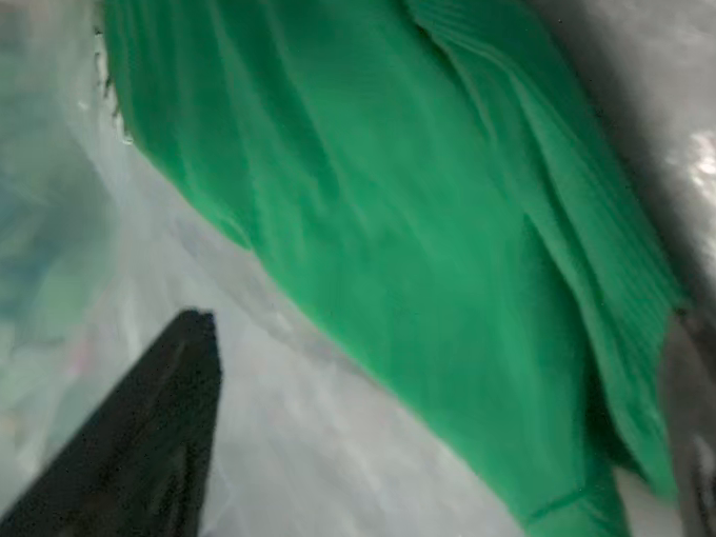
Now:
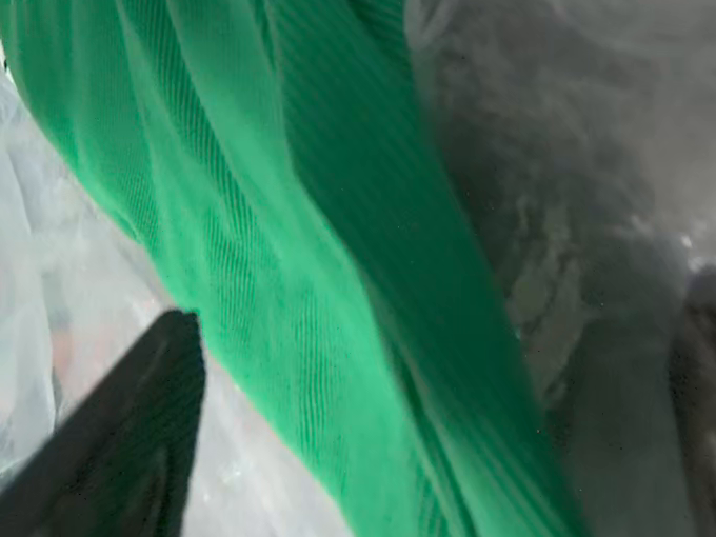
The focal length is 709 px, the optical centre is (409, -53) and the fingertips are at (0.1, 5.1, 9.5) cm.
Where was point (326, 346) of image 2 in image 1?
[412, 287]
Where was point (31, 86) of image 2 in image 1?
[141, 124]
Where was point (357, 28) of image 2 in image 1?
[449, 16]
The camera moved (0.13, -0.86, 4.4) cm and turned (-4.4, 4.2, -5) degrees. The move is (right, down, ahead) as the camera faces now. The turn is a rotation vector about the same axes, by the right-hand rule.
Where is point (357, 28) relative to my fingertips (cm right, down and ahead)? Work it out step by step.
Match in image 1: (449, 16)
Lens distortion: small
Without the rotation = (449, 16) rotated by (4.4, -4.2, 5) degrees = (393, -38)
Disparity in y = -38 − 28 = -66 px
Pixels from centre = -38 − (-53) = 15 px
Depth = (focal length × move down − pixels from centre × move ahead) ÷ disparity = (709 × (-0.86) − 15 × 4.4) ÷ (-66) = (-609.74 − 66) ÷ (-66) = -675.74 ÷ (-66) = 10.2 cm
Right of the camera = (x − centre x) × depth ÷ focal length = (357 − 409) × 10.2 ÷ 709 = -0.7 cm
Down from the camera = (y − centre y) × depth ÷ focal length = (28 − (-53)) × 10.2 ÷ 709 = 1.2 cm
From the fingertips = (right, down, depth) − fingertips = (-0.7, 1.2, 10.2) − (0.1, 5.1, 9.5) = (-0.8, -3.9, 0.7) cm
Between the fingers? no
